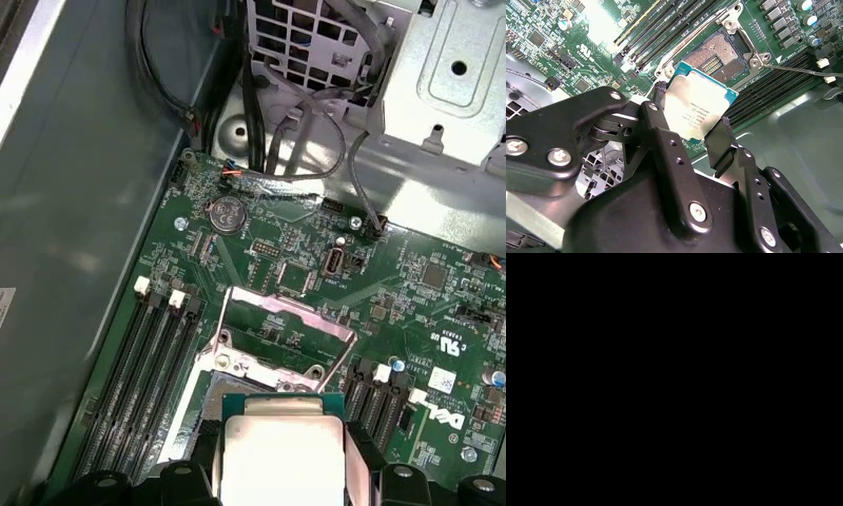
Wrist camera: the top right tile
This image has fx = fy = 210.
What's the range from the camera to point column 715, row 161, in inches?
Roughly 5.4 in.
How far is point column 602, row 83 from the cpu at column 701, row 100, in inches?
Roughly 5.1 in.
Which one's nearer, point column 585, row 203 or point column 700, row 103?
Point column 585, row 203.
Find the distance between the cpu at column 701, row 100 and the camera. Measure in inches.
Roughly 5.7 in.
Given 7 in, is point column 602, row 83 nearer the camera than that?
No.
